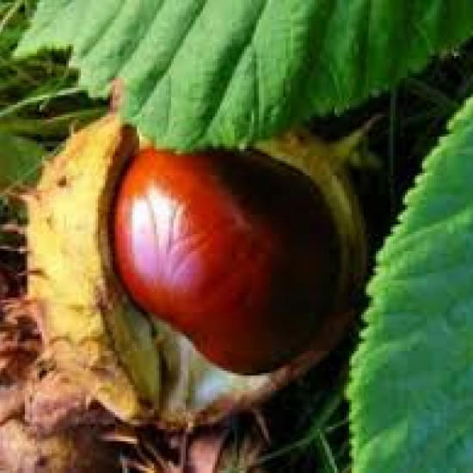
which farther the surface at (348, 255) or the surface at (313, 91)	the surface at (348, 255)
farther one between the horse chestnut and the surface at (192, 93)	the horse chestnut
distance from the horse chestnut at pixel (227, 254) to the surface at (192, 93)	5 cm
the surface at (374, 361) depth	23 cm
